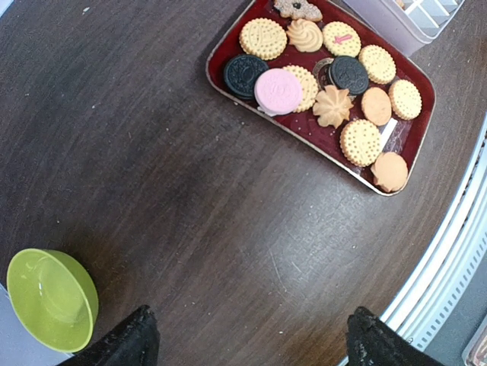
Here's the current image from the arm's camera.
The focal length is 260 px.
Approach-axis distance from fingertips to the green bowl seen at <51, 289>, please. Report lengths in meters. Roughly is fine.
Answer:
0.08m
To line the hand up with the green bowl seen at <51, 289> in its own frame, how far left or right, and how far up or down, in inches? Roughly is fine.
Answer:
left: 9in, down: 4in
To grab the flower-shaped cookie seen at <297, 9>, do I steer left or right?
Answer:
right
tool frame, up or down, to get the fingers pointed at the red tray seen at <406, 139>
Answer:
up
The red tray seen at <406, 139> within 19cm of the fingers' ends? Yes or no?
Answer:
no
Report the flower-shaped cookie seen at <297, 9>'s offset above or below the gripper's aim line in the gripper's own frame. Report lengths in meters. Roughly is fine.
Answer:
up: 0.17m
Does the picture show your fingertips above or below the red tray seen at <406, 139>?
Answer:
below
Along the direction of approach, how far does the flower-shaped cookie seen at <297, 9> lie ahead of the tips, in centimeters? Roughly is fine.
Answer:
23cm
